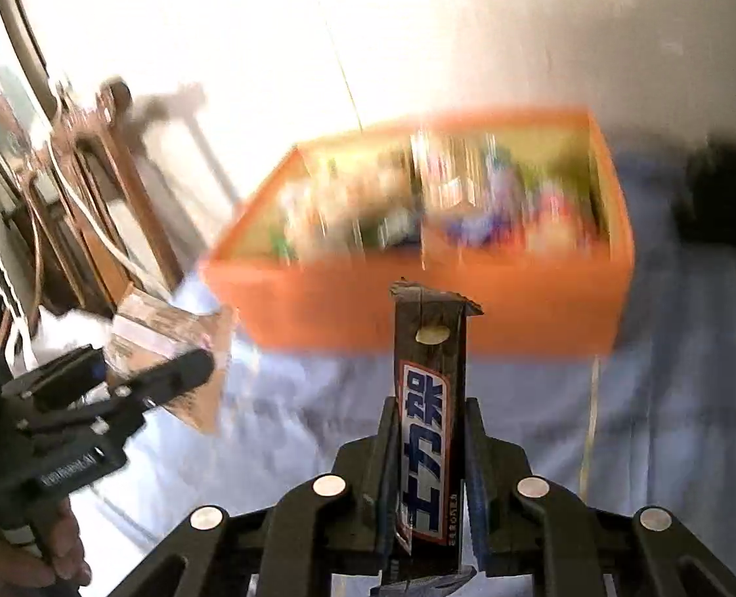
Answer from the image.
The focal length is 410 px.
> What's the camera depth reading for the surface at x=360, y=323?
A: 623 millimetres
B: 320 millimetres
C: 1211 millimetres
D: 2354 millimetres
B
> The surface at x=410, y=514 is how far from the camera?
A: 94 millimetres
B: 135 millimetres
A
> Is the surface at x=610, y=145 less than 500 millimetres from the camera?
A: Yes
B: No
A
